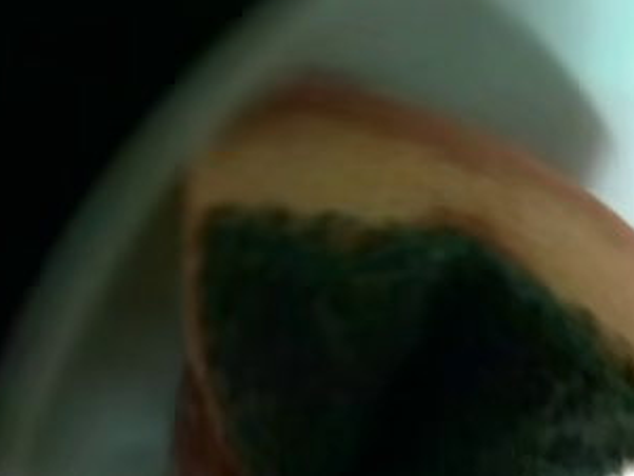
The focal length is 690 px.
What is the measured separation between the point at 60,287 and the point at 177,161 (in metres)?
0.020

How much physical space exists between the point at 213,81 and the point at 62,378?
4.0 cm

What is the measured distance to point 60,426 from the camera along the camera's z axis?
85 millimetres

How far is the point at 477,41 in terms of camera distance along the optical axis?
0.279 ft

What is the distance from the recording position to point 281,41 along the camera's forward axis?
0.256 feet

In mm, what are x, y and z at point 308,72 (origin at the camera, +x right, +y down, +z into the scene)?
(-1, -19, 80)

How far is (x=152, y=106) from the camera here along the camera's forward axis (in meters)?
0.076

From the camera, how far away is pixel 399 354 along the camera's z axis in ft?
0.257

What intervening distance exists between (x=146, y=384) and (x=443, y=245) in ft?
0.134

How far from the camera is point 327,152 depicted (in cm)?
8.2

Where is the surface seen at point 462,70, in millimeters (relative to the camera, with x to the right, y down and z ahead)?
(18, -21, 86)

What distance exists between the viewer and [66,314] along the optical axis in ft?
0.264

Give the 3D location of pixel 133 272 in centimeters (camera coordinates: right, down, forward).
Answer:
(-2.2, 0.4, 8.1)

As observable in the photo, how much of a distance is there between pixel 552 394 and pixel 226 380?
3.9cm

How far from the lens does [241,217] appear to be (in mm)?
79

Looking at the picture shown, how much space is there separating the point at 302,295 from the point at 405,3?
3.6 cm

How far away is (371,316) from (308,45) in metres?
0.032

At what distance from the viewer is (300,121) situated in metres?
0.082
